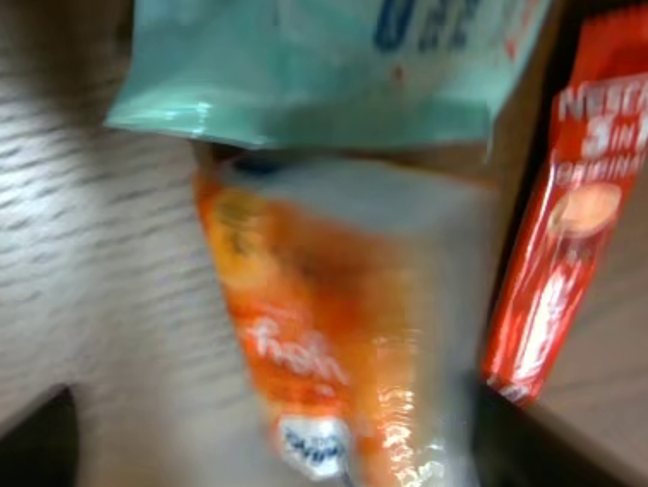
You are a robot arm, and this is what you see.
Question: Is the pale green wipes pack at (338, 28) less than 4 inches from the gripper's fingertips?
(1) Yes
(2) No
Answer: (1)

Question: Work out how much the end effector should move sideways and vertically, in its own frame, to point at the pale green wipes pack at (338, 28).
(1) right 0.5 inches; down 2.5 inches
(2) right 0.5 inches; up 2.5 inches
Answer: (2)

